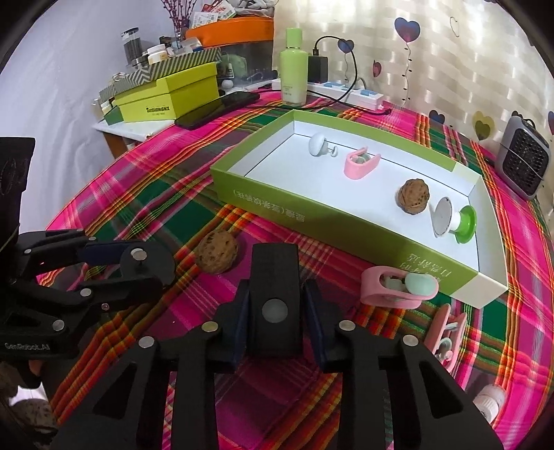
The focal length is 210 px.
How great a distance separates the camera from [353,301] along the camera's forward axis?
12.1cm

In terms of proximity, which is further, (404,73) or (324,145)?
(404,73)

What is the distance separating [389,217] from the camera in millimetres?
161

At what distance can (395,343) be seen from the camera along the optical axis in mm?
66

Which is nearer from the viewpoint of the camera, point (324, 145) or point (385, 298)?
point (385, 298)

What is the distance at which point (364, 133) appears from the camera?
20.4 cm

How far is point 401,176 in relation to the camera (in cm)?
19.3

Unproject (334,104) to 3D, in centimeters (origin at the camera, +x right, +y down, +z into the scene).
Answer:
(11.4, -24.5, 34.5)

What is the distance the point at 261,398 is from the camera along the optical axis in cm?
8.8

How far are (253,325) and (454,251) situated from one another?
0.169m

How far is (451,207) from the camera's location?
122 millimetres

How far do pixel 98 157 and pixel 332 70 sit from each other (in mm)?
1053

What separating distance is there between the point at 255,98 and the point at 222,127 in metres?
0.122

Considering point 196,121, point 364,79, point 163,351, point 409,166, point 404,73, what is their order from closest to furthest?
point 163,351 < point 409,166 < point 196,121 < point 404,73 < point 364,79

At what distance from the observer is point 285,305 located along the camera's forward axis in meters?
0.103

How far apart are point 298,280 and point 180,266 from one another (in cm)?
8.8

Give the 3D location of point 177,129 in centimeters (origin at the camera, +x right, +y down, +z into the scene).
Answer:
(-16.9, -17.7, 31.1)
